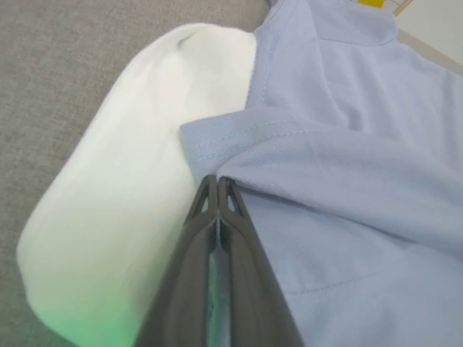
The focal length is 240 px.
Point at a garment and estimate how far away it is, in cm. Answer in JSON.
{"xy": [102, 228], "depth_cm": 10.0}
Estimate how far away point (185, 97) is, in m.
0.128
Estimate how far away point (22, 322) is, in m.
0.083
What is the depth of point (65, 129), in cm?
10.9
